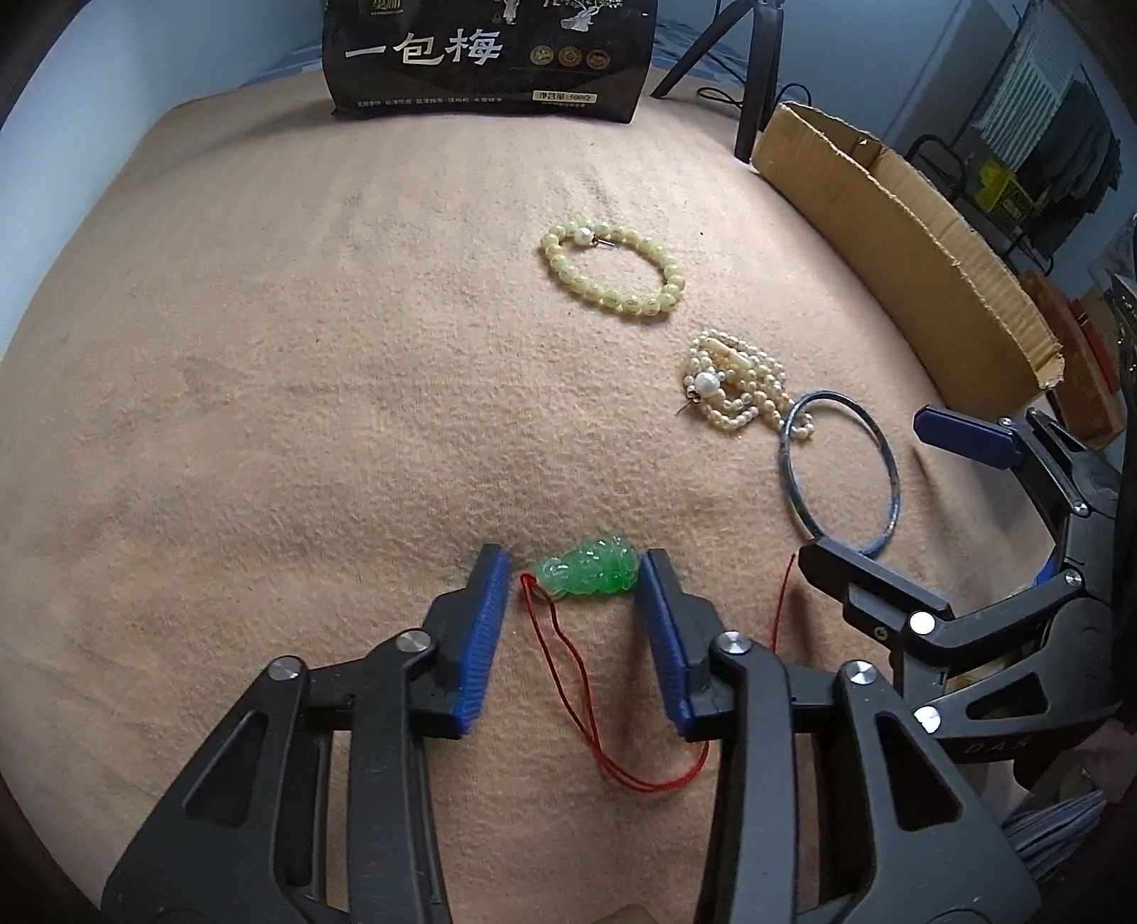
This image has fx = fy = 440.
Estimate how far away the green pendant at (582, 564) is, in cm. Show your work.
Real span ≈ 1.5 cm
Opposite edges: (579, 545), (589, 596)
Span in the image = √((589 − 579)² + (596 − 545)²) = 52 px
Depth = focal length × real span / span in the image = 440 × 1.5 / 52 = 12.7 cm
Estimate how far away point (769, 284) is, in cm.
19.4
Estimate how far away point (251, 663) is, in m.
0.092
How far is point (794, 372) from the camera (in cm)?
16.9
